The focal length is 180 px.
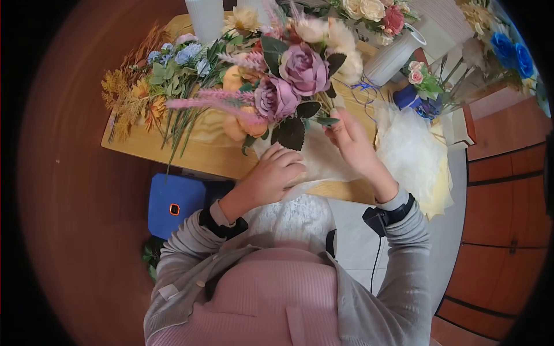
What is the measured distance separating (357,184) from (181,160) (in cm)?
42.1

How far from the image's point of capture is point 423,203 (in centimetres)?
43.7

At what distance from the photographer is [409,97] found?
41.5 cm

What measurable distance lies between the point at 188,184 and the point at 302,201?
450mm

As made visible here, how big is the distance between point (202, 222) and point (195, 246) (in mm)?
54

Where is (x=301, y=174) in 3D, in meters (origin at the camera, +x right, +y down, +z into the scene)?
(0.030, 0.001, 0.389)

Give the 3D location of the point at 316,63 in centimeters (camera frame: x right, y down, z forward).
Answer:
(2.5, -10.0, 13.5)

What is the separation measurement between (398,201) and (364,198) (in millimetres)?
142

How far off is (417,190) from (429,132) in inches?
8.81

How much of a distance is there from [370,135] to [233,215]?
0.387m

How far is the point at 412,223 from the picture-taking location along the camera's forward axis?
26.6cm

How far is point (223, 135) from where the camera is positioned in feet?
1.214

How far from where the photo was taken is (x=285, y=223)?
45.7 centimetres

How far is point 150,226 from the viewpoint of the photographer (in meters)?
0.568

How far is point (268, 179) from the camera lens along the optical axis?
31.9 centimetres

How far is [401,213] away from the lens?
0.268 metres

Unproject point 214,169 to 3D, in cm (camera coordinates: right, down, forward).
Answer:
(-16.4, -1.2, 36.7)

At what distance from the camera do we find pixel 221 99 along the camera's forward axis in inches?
6.07
